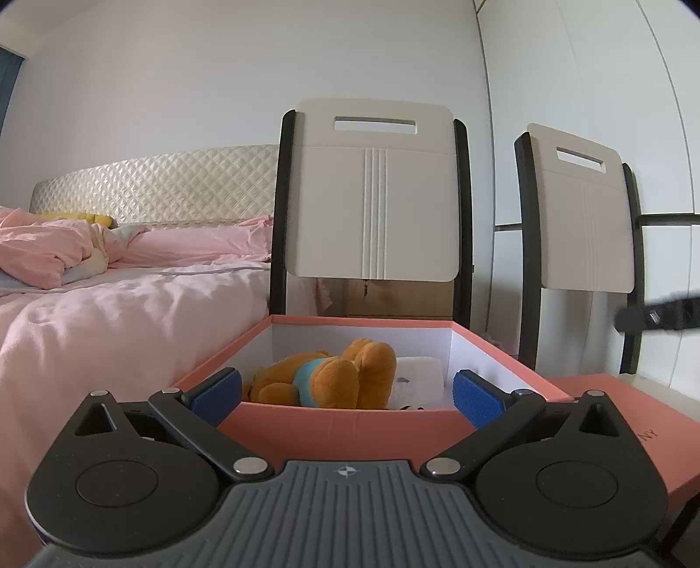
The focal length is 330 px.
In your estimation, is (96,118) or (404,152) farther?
(96,118)

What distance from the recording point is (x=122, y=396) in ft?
0.55

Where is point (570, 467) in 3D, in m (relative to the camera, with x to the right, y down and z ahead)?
(0.048, 0.037, 0.050)

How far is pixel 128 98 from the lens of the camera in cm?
126.9

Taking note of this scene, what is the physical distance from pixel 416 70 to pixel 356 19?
449mm

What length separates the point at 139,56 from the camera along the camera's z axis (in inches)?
48.64

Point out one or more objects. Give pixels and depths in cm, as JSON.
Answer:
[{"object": "pink bed", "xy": [110, 315], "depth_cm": 23.0}, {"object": "plush bear", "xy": [333, 378], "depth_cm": 25.7}, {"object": "open coral box", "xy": [346, 422], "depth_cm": 18.9}]

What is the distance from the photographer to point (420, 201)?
0.53 m

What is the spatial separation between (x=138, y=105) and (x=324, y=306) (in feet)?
4.88

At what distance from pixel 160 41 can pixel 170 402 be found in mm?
2144

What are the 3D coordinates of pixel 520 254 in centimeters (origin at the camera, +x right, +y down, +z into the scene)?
(68.3, -15.5, 114.6)

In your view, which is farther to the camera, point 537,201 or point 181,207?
point 181,207

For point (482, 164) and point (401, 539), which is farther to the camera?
point (482, 164)

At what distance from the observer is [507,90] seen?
3.644 feet

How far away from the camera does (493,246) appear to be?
139.2 centimetres

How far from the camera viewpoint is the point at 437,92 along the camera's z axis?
1300 mm

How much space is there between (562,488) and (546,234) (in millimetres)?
584

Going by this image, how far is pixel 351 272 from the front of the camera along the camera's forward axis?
1.740ft
